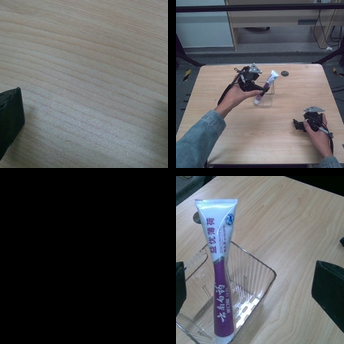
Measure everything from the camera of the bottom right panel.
[request] Compared with pixel (193,265), is pixel (240,186) closer to the camera?
[reply] no
[request] At what distance from the camera does pixel (334,216) appear? Use a full sentence.
[reply] The range from the camera to pixel (334,216) is 39.9 cm.
[request] How far is pixel (334,216) away from pixel (309,194)? Use a full sentence.
[reply] As the crow flies, pixel (334,216) to pixel (309,194) is 8.8 cm.
[request] Where along the depth axis is pixel (240,294), counting from the camera? Use a full sentence.
[reply] The camera sees pixel (240,294) at a depth of 27.8 cm.
[request] what's the gap in depth from pixel (218,219) to pixel (309,194)
Use a full sentence.
[reply] Measured from the camera, pixel (309,194) sits behind pixel (218,219) by 26.8 cm.
